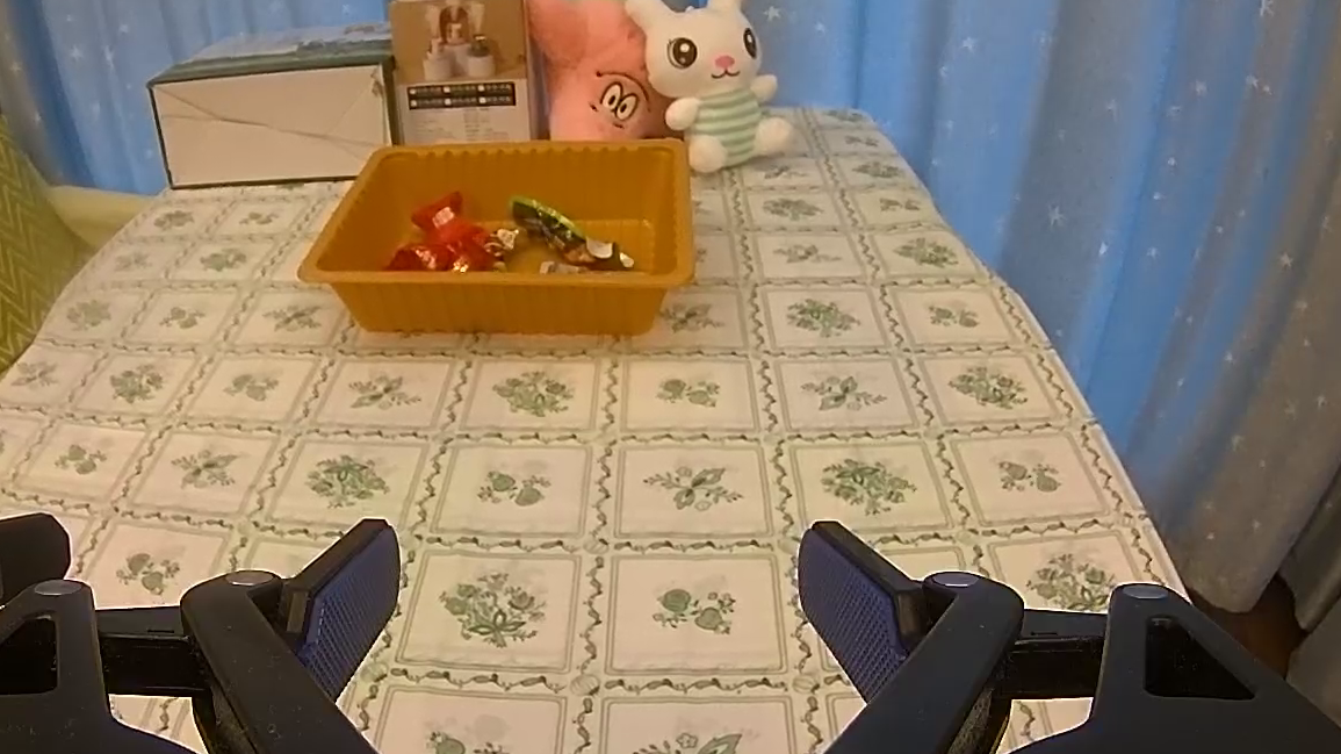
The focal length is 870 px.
Quick one: is the orange tray under 65 centimetres wide? Return a boolean.
true
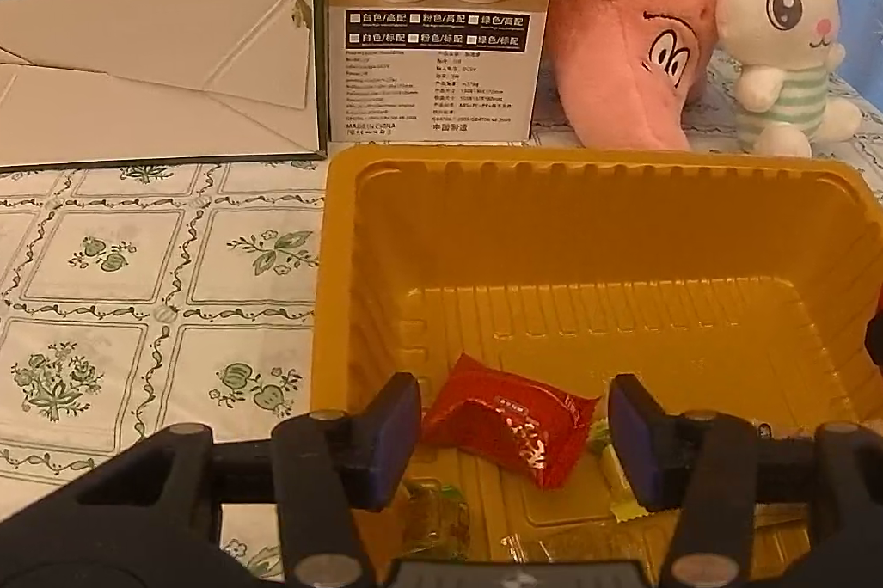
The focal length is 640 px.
Quick one: is the red foil packet seen at column 526, row 426 under 5.9 centimetres wide? Return a boolean.
true
